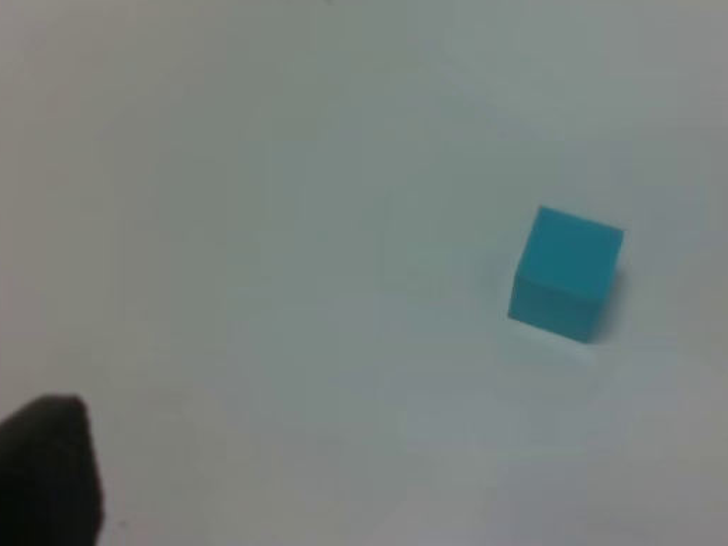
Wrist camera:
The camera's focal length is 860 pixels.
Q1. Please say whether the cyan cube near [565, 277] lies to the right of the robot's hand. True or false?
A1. true

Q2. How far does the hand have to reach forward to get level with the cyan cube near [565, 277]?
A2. 25.4 centimetres forward.

